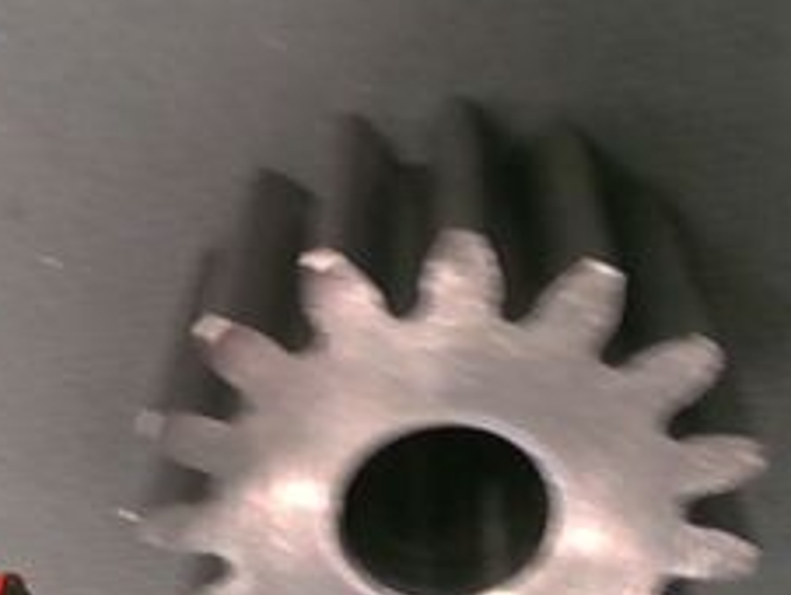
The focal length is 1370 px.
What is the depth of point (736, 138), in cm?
10.1
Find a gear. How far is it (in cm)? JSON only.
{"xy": [432, 481], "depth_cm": 10.0}
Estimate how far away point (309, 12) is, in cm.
9.8
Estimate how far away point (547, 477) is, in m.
0.09
